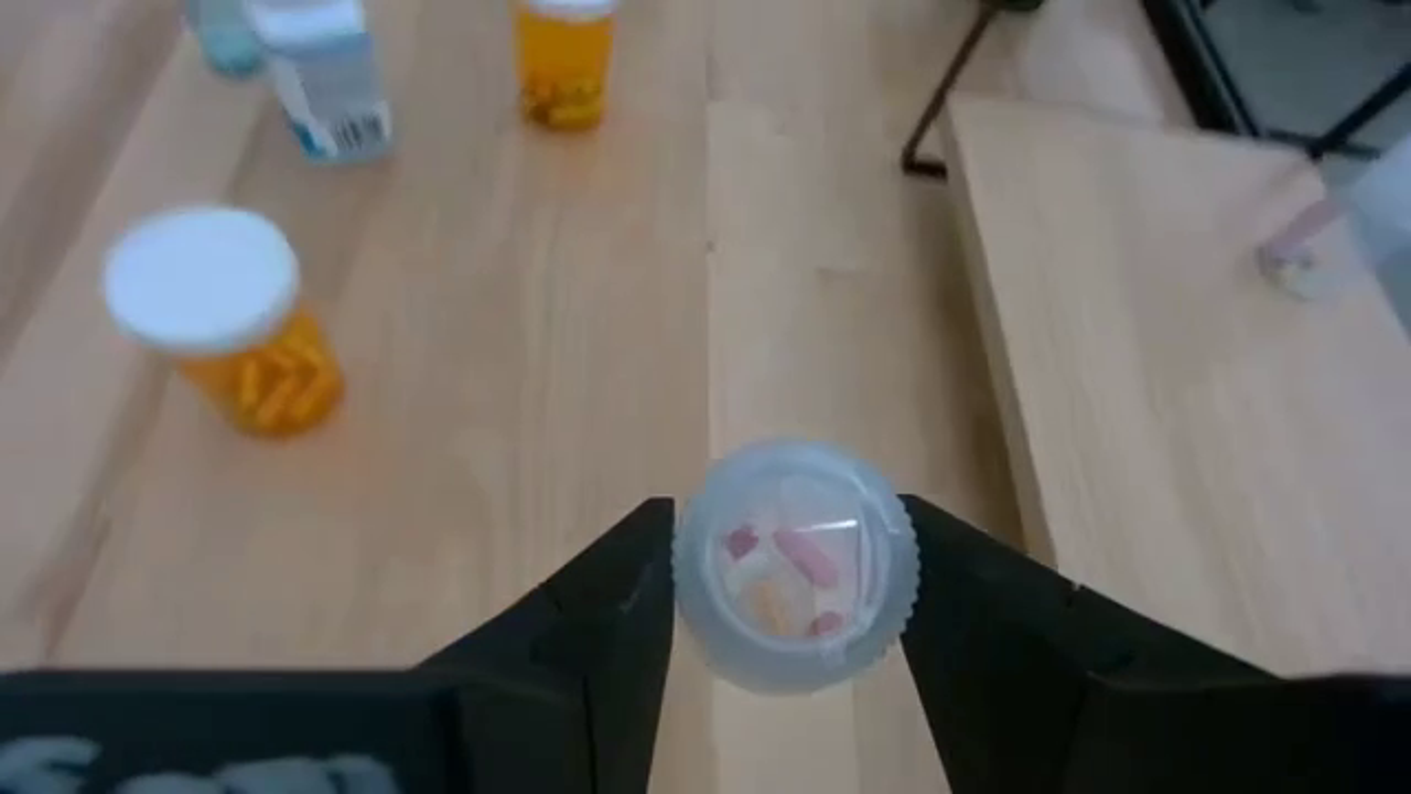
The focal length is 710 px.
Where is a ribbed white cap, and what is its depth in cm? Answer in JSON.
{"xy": [203, 263], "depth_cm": 19.0}
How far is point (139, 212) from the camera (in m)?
0.265
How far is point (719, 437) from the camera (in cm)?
26.9
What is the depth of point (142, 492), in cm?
22.1
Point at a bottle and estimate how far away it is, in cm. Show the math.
Position in the image: (311, 31)
Edges: (277, 87), (373, 62)
Size in the image = sqrt((373 - 277)^2 + (87 - 62)^2) = 99 px
Physical size: about 3.5 cm
Distance = focal length * physical size / size in the image = 710 * 3.5 / 99 = 25.1 cm
